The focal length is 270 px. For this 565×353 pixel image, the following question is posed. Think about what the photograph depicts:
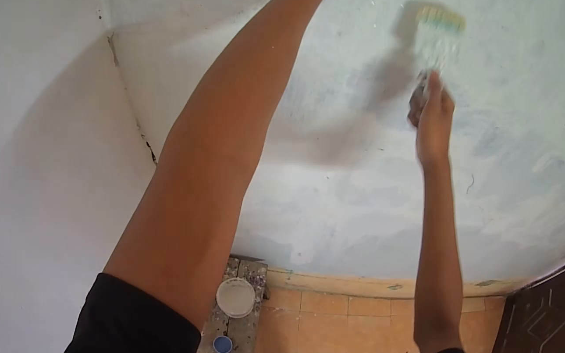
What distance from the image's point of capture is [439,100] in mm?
306

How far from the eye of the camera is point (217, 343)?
0.885 metres

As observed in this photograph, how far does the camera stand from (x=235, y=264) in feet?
3.716

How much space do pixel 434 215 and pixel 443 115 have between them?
13.8cm

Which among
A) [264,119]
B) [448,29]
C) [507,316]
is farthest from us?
[507,316]

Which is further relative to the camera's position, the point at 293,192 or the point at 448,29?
the point at 293,192

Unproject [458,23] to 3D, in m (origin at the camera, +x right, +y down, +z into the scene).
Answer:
(0.236, -0.214, 0.266)

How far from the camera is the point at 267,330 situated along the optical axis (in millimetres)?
1360

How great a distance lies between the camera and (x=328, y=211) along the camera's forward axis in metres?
0.778

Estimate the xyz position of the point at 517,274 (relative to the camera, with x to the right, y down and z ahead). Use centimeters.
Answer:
(140.9, 57.7, 107.5)

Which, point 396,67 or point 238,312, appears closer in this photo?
point 396,67

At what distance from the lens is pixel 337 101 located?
1.545ft

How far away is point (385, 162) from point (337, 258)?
643 mm

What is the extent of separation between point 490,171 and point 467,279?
1.012 meters

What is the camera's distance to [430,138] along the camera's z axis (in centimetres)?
31.8

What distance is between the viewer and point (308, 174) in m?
0.652

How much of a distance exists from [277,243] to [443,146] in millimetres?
784

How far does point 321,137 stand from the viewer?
54.8 cm

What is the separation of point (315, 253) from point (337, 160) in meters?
0.575

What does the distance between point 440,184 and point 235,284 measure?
2.889 feet

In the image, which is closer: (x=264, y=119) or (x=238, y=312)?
(x=264, y=119)

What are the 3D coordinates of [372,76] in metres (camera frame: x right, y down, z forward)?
(0.150, -0.171, 0.419)

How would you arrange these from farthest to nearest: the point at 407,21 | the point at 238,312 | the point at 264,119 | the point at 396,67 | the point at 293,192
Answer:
the point at 238,312 > the point at 293,192 > the point at 396,67 > the point at 407,21 > the point at 264,119
